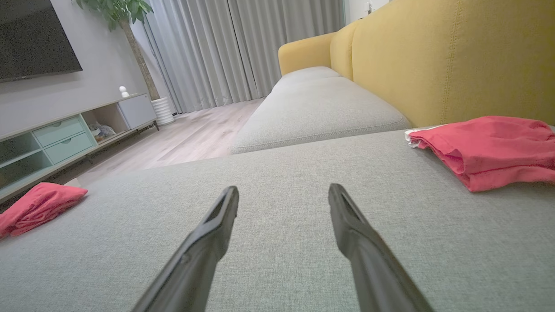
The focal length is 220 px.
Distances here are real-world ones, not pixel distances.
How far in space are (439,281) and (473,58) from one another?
538 millimetres

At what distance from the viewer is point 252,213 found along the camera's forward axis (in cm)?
27.2

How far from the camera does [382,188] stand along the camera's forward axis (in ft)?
0.874

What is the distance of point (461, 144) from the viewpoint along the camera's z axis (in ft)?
0.823

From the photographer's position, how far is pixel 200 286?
0.203 feet

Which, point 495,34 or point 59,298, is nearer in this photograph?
point 59,298

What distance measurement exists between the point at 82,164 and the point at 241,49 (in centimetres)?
264.7

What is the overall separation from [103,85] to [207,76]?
1.523 m

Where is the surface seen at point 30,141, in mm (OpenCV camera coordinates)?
(-1917, -121, 1672)

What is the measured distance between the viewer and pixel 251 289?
187 millimetres

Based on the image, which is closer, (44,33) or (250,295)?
(250,295)

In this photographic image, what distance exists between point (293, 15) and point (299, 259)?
3.833 meters

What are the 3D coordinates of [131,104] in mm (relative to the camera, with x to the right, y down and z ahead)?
(-1716, -602, 2658)

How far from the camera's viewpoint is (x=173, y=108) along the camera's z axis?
4.105 meters

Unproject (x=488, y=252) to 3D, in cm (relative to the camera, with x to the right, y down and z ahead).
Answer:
(17.6, 8.0, 17.0)

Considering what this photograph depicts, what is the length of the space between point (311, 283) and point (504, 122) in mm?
332

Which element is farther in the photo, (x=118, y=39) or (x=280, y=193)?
(x=118, y=39)

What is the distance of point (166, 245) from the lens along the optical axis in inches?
10.08

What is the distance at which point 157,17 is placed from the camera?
3559 millimetres

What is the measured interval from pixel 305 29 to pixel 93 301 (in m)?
3.846

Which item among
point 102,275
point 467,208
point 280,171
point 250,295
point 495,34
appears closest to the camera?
point 250,295

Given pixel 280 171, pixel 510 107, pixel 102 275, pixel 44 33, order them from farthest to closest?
pixel 44 33 → pixel 510 107 → pixel 280 171 → pixel 102 275

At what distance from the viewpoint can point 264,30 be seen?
3.493 meters
